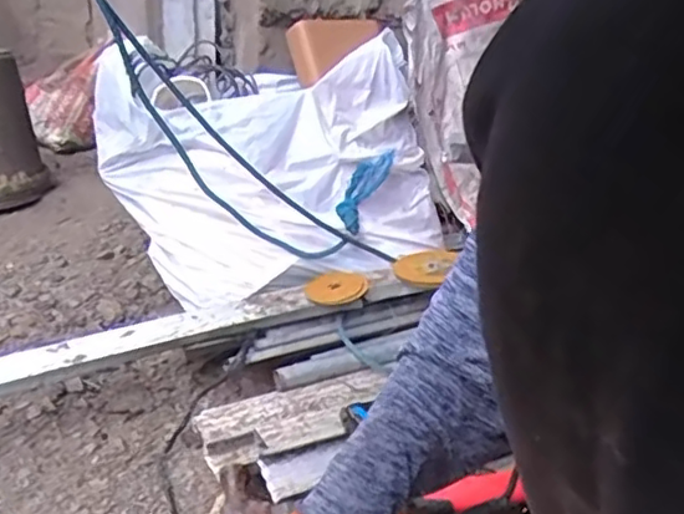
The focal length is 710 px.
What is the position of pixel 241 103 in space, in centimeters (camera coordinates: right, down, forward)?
(-13.3, -20.3, 93.9)

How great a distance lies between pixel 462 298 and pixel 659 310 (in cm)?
31.9

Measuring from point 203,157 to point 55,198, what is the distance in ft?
2.450

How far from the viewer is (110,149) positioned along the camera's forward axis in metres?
0.949

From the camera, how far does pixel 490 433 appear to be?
48.4 cm

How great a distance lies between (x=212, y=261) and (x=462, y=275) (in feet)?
1.720

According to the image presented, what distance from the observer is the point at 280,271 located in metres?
0.908

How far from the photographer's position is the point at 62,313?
1.097 meters

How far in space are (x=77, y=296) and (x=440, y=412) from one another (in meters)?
0.849

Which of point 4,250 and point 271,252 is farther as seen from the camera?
point 4,250

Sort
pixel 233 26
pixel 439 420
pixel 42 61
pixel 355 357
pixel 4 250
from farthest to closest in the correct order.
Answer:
1. pixel 42 61
2. pixel 4 250
3. pixel 233 26
4. pixel 355 357
5. pixel 439 420

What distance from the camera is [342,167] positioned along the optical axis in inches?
36.58

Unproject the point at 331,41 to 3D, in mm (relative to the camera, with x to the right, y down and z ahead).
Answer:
(-14, -295, 972)

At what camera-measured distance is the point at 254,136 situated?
0.917 m

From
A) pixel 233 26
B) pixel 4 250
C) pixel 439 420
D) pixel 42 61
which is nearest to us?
pixel 439 420

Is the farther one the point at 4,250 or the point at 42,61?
the point at 42,61

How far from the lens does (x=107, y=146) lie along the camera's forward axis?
3.105 feet

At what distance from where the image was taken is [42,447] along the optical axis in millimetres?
829

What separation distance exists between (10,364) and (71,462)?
0.430 ft

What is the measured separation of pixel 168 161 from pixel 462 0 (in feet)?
1.695

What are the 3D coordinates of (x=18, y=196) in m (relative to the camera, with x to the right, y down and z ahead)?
(-0.665, -0.125, 1.460)

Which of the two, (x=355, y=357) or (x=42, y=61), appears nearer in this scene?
(x=355, y=357)

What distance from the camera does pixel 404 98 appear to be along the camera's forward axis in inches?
38.77
